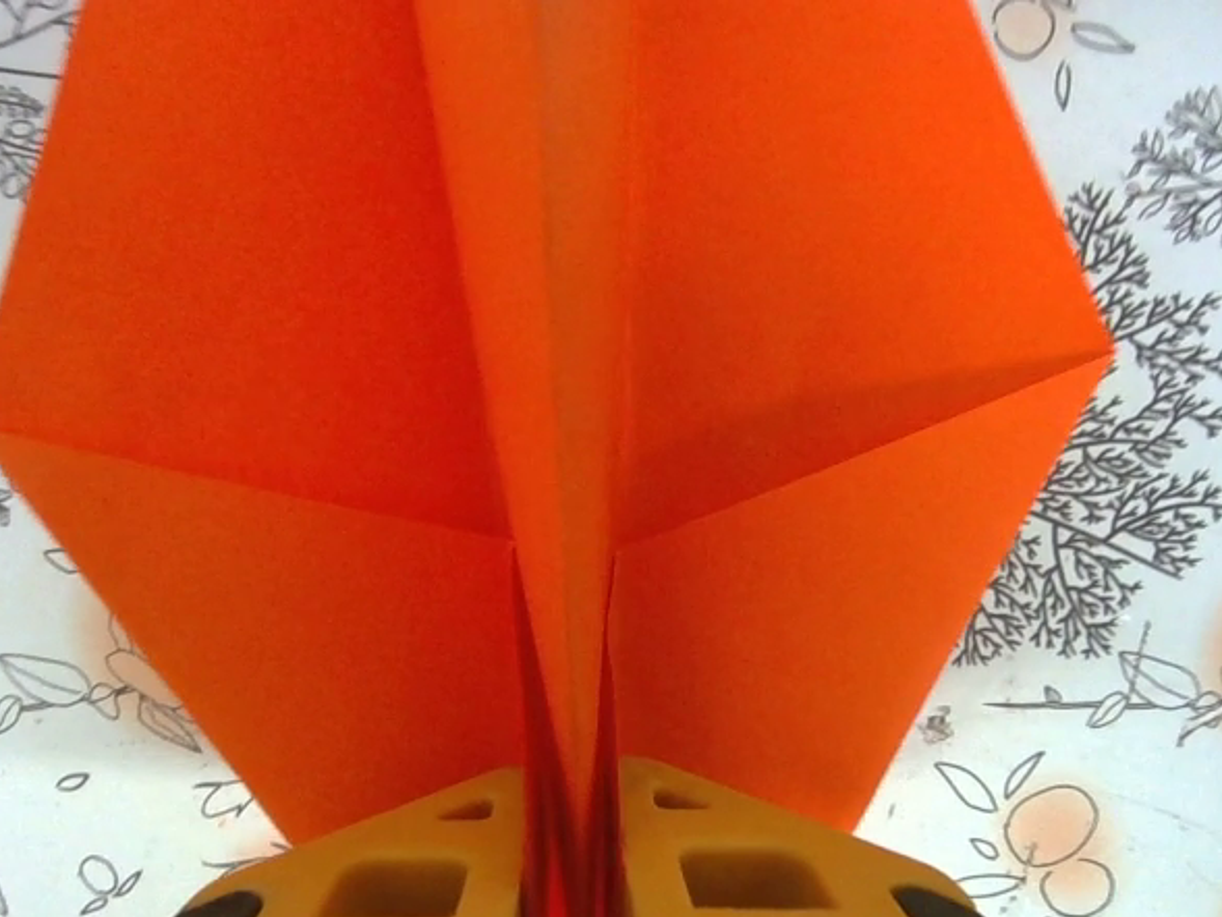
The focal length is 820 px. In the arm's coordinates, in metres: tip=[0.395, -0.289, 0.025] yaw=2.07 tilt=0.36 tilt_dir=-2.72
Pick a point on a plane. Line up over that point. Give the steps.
Plane: pixel (320, 312)
Spot straight below the gripper: (574, 802)
Gap right in the image ≈ -0.025 m
Gap up in the image ≈ 0.056 m
Image right, in the arm's axes = (cos(yaw), sin(yaw)) = (cos(2.07), sin(2.07)) = (-0.479, 0.878)
Image up, in the arm's axes = (-sin(yaw), cos(yaw)) = (-0.878, -0.479)
Move = gap right · image right + gap up · image up = -0.025 · (-0.479, 0.878) + 0.056 · (-0.878, -0.479) = (-0.037, -0.049) m
Goal = tip + move = (0.395, -0.289) + (-0.037, -0.049) = (0.358, -0.338) m
Length of the move = √((-0.037)² + (-0.049)²) = 0.061 m
Already lined up (within 0.02 m)? 0.061 ≥ 0.02, so no
